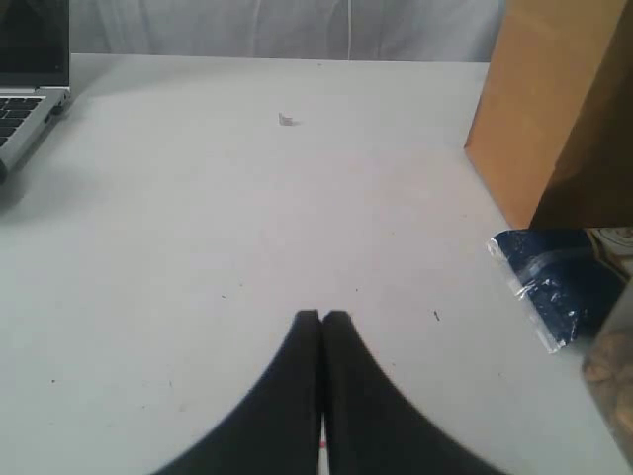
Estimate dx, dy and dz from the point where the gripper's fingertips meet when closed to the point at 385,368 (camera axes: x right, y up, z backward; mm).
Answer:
(38, -56, -160)

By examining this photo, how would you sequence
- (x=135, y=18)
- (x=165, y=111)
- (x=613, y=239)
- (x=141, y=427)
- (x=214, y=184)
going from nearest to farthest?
(x=141, y=427) → (x=613, y=239) → (x=214, y=184) → (x=165, y=111) → (x=135, y=18)

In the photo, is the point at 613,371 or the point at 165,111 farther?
the point at 165,111

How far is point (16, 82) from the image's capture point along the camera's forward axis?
539mm

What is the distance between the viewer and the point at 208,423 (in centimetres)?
24.7

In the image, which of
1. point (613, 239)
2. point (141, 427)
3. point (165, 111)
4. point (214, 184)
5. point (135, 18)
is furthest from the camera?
point (135, 18)

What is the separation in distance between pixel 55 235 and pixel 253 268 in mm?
152

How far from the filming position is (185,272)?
33.6 cm

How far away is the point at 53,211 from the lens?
388 millimetres

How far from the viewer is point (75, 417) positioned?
9.72 inches

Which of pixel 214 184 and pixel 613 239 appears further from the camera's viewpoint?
pixel 214 184

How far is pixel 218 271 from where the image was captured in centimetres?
33.9

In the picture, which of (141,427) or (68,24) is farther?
(68,24)

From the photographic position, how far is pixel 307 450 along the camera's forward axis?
0.210 feet

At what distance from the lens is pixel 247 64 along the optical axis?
68.7 centimetres

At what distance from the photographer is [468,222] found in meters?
0.40

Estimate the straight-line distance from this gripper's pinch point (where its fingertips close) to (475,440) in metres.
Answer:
0.17

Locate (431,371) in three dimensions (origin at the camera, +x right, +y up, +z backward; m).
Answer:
(0.066, -0.089, -0.279)

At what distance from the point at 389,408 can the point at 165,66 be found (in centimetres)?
67.4

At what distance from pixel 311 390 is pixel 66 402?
224mm

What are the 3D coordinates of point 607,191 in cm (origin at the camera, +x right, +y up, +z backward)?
(21.4, 1.8, -35.9)

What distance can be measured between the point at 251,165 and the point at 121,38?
0.45m

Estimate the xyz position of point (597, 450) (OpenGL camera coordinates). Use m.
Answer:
(0.141, -0.118, -0.245)

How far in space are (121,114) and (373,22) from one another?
1.296ft

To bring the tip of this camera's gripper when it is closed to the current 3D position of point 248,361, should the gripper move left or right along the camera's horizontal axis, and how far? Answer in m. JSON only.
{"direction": "left", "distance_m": 0.039}

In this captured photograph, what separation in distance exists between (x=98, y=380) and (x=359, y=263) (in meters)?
0.18

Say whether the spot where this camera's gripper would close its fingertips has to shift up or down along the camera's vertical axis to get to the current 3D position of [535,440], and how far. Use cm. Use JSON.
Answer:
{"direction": "down", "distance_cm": 8.2}
